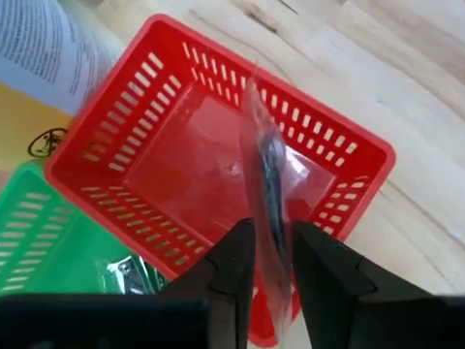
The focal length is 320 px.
Does the part of the green basket at (x=40, y=250) lie within pixel columns width / 2 to width?
A) no B) yes
A

Drag the green basket at (x=40, y=250) horizontally toward the nearest side edge of the frame. Which of its sides is at the front, left or right?
A) left B) right
A

If the image is split into two equal columns numbered 0 and 1 from the right, which holds the red basket at (x=142, y=166), column 0 or column 1?
A) column 0 B) column 1
B

